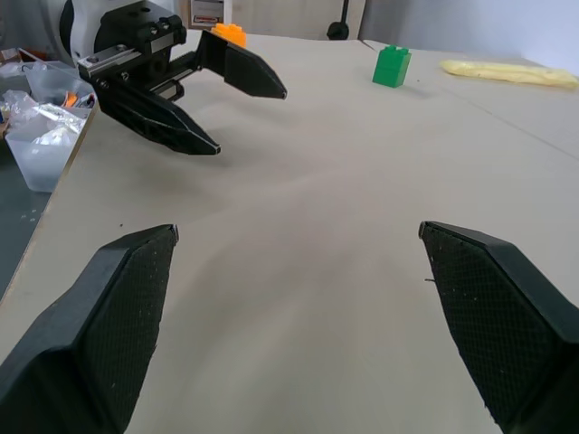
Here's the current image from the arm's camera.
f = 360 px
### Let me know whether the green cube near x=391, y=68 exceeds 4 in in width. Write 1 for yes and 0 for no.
0

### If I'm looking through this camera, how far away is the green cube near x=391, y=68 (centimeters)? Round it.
Approximately 43 cm.

